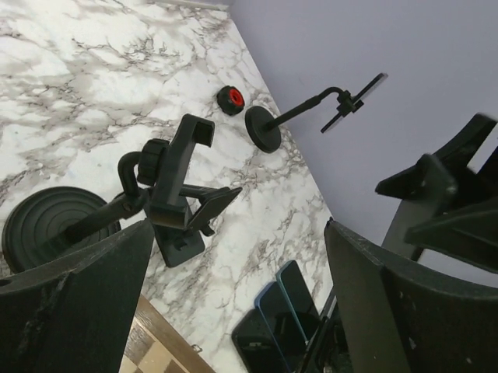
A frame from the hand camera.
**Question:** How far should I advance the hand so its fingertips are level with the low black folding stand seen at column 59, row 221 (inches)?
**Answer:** Approx. 4 inches.

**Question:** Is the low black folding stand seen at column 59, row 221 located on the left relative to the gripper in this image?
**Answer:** Yes.

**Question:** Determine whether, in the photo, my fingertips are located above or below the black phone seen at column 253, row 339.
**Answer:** Above.

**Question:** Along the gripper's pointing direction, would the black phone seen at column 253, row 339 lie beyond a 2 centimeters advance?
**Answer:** Yes.

